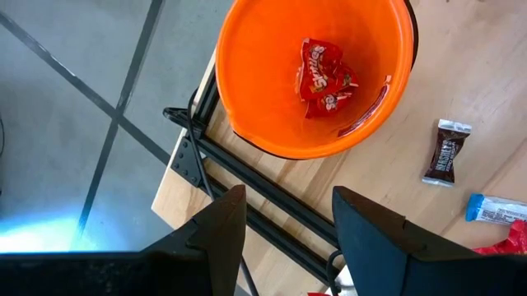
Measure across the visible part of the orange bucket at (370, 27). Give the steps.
True span ≈ 16.2 cm
Opposite edges: (217, 79), (408, 79)
Apparent span = 408 - 217 = 191 px
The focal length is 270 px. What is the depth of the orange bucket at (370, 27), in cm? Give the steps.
Distance from the camera = focal length * true span / apparent span = 270 * 16.2 / 191 = 22.9 cm
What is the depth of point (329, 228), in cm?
34.7
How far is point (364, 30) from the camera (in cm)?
25.7
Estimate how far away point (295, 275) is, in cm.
39.0
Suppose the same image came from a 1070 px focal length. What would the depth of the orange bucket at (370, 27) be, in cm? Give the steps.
Distance from the camera = focal length * true span / apparent span = 1070 * 16.2 / 191 = 90.8 cm
